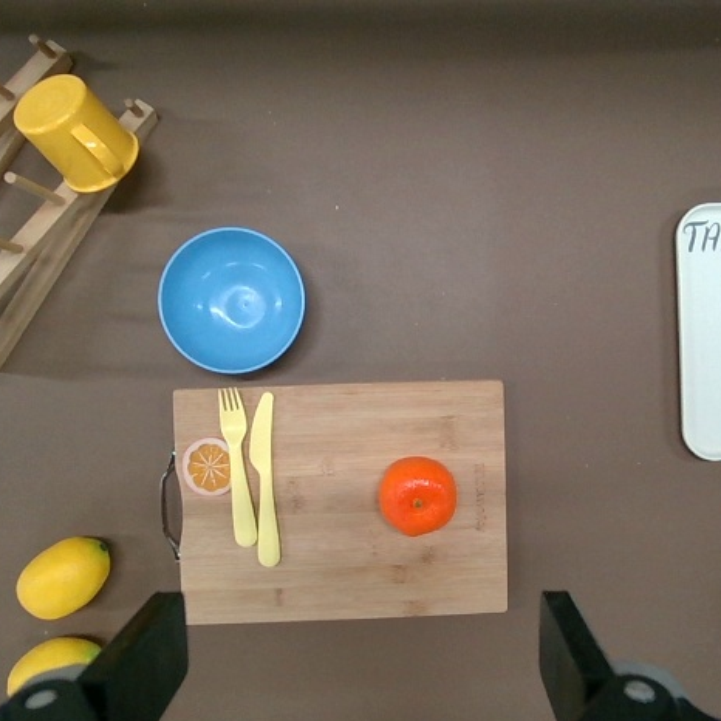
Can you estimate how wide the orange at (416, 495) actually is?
7 centimeters
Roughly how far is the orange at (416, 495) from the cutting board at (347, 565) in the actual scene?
12 centimeters
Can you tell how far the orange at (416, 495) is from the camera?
55 centimeters
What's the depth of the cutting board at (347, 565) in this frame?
61 centimeters
